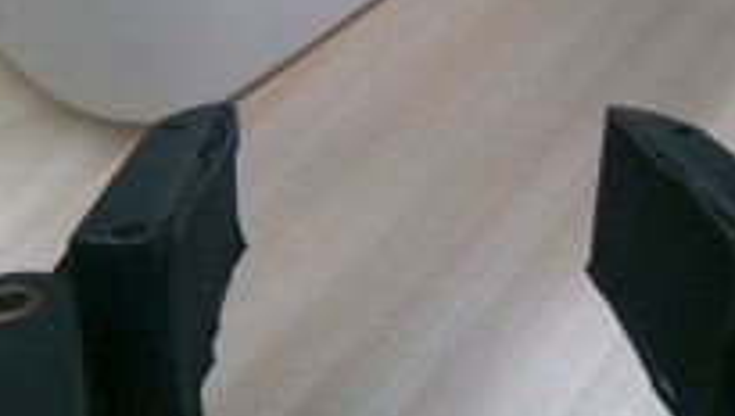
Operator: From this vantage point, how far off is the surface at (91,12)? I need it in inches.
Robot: Maybe 5.5 in.
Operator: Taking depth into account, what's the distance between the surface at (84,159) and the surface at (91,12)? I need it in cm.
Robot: Around 4.9 cm.
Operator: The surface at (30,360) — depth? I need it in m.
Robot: Around 0.064 m.
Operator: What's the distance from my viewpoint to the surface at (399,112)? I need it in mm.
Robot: 205 mm, roughly.
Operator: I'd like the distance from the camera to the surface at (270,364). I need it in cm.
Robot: It's roughly 16.9 cm from the lens.
